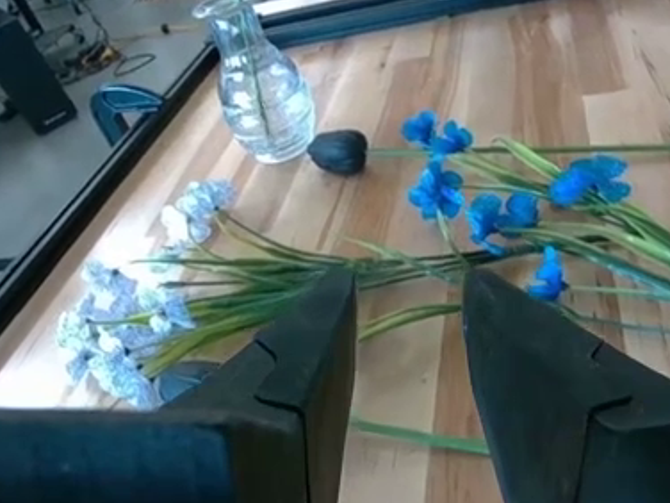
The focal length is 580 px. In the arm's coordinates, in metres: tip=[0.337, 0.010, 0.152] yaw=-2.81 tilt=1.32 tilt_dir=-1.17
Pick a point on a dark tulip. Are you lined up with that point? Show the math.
Dark tulip: pixel (335, 150)
Going straight down, the gripper lands: below the picture
Offset right in the picture ≈ -0.067 m
Offset up in the picture ≈ 0.296 m
Picture right, in the arm's axes = (cos(yaw), sin(yaw)) = (cos(-2.81), sin(-2.81)) = (-0.946, -0.326)
Picture up, in the arm's axes = (-sin(yaw), cos(yaw)) = (0.326, -0.946)
Move = offset right × picture right + offset up × picture up = -0.067 × (-0.946, -0.326) + 0.296 × (0.326, -0.946) = (0.160, -0.258) m
Goal = tip + move = (0.337, 0.010) + (0.160, -0.258) = (0.497, -0.248) m
Distance to move = √(0.160² + (-0.258)²) = 0.304 m
Lined up (within 0.02 m)? 0.304 ≥ 0.02, so no
